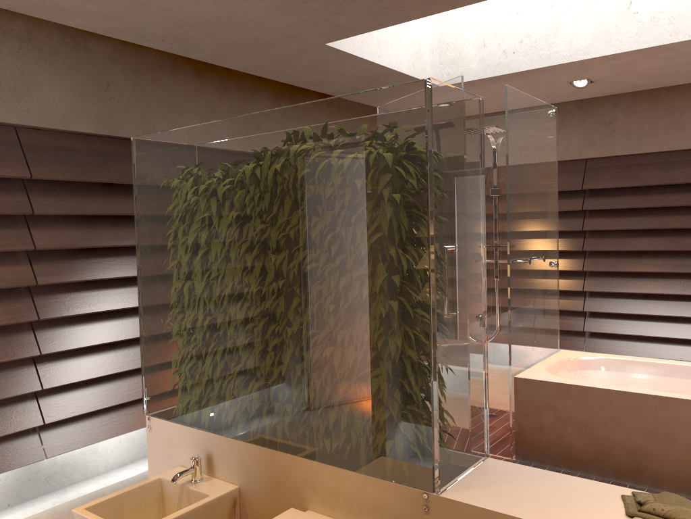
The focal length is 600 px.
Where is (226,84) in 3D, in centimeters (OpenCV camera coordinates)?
(-86, -127, 434)

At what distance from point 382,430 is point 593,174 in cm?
450

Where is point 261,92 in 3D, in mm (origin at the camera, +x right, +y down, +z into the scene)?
(-650, -1287, 4629)

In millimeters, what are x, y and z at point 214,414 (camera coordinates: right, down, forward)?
(-510, 602, 2327)

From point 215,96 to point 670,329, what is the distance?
425 cm

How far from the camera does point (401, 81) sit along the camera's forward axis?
4.52 m

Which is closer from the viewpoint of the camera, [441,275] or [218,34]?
[441,275]

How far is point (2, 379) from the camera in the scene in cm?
311

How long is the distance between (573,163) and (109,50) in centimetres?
419

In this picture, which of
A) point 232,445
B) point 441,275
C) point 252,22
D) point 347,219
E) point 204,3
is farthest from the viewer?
point 252,22

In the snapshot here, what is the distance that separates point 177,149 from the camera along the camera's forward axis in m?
2.37

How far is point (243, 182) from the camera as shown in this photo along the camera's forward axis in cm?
216

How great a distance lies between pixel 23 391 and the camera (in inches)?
124

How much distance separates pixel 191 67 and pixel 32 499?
2844 mm

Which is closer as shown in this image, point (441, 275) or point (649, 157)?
point (441, 275)

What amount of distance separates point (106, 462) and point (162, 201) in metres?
2.09

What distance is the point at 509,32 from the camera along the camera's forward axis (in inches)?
172

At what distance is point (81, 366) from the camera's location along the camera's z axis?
3.44m

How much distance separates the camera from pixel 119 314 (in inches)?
145

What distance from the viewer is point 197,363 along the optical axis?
2.37 metres

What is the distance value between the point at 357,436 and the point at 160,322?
105 centimetres

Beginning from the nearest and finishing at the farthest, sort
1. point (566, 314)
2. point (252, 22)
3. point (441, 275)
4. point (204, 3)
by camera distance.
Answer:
point (441, 275)
point (204, 3)
point (252, 22)
point (566, 314)

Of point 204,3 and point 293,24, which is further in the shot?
point 293,24
